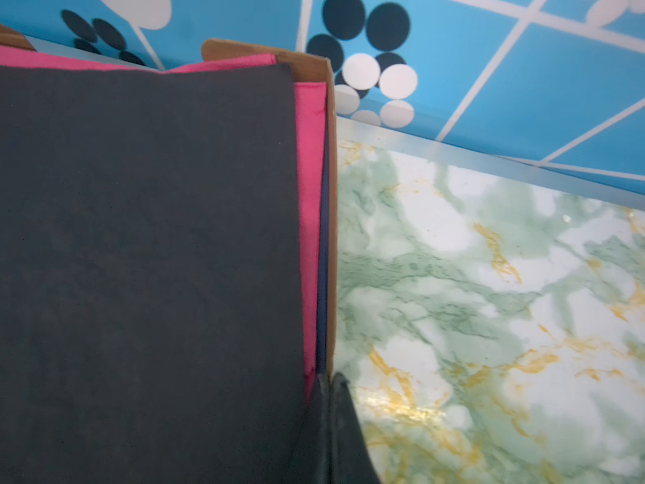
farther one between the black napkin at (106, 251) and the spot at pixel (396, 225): the spot at pixel (396, 225)
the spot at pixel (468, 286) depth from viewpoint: 167 mm
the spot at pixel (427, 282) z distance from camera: 165 mm
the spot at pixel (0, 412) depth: 72 mm
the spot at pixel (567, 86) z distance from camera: 173 mm
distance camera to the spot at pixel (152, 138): 96 mm
